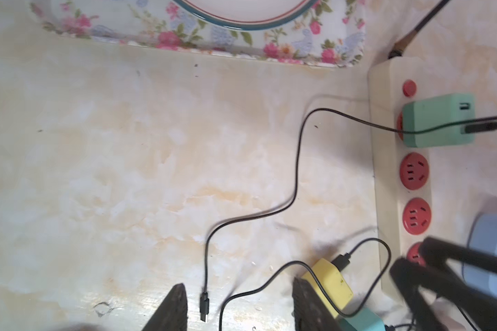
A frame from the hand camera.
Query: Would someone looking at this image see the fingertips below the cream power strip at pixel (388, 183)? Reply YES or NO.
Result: YES.
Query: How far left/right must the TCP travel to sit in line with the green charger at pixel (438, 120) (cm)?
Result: Centering the tool tip on the green charger at pixel (438, 120) calls for a sideways translation of 17.2 centimetres right.
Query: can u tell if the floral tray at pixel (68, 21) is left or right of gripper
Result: Relative to my fingers, the floral tray at pixel (68, 21) is on my left.
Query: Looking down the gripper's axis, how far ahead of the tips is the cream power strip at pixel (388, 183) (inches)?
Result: The approach depth from the fingertips to the cream power strip at pixel (388, 183) is about 6.0 inches.
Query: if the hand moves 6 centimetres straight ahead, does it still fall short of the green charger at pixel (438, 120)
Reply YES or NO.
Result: YES
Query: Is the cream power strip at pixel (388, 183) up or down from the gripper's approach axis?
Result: In gripper coordinates, the vertical direction toward the cream power strip at pixel (388, 183) is down.
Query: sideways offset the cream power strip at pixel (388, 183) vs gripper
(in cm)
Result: Measured left/right from the fingertips, the cream power strip at pixel (388, 183) sits 16.2 centimetres right.
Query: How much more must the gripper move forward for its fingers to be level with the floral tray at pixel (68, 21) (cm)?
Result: Looking down the gripper's axis, the fingertips are behind the floral tray at pixel (68, 21) by 15.5 centimetres.
